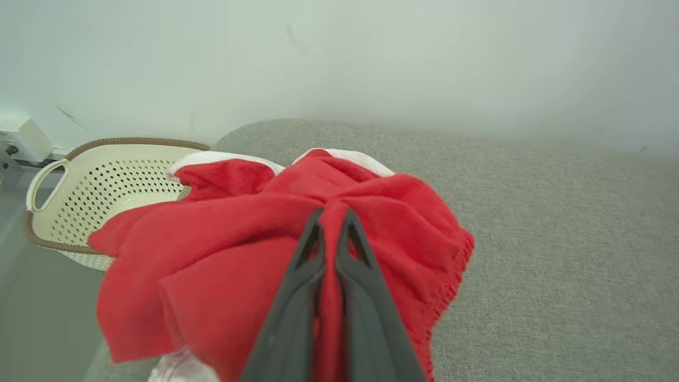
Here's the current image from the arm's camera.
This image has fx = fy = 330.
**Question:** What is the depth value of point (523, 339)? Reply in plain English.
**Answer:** Roughly 182 mm from the viewpoint.

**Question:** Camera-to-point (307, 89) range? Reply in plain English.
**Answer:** It's roughly 454 mm from the lens.

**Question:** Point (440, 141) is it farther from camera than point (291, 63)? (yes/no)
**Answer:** no

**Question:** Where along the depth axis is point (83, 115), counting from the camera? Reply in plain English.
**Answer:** Maybe 487 mm.

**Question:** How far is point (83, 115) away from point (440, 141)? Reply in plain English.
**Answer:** approx 537 mm

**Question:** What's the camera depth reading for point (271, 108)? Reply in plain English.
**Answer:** That's 472 mm.

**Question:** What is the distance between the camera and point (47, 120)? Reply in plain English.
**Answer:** Its depth is about 494 mm.

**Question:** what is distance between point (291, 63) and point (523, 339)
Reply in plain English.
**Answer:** Close to 392 mm.

